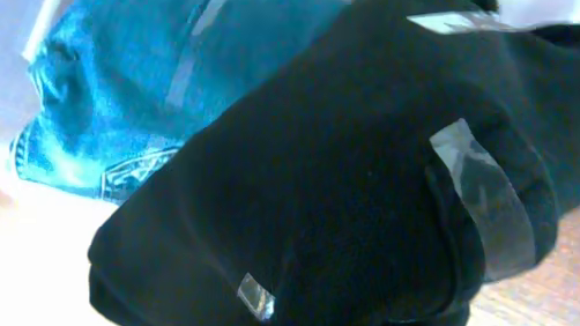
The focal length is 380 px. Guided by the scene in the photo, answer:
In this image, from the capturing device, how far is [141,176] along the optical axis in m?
0.285

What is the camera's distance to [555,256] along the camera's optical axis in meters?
0.312

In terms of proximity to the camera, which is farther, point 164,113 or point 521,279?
point 521,279

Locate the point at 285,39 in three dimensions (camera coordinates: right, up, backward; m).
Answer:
(-0.003, 0.091, -0.282)

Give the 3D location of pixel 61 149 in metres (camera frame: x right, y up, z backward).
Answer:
(-0.174, 0.010, -0.277)

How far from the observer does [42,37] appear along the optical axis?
0.319m

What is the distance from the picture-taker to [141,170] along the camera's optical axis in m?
0.283

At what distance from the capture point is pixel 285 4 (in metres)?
0.294

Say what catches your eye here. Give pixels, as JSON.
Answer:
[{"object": "black garment", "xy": [347, 176]}]

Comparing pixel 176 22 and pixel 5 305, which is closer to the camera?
pixel 176 22

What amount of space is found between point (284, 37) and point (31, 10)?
21.7cm

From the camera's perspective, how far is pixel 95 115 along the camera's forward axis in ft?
0.922

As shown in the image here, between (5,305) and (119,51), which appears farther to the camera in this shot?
(5,305)

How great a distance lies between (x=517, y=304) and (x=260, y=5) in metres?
0.322

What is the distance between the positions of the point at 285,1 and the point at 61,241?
360 mm

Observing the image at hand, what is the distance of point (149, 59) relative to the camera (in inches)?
11.30

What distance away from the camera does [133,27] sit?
294 millimetres

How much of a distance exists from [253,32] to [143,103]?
0.325 ft
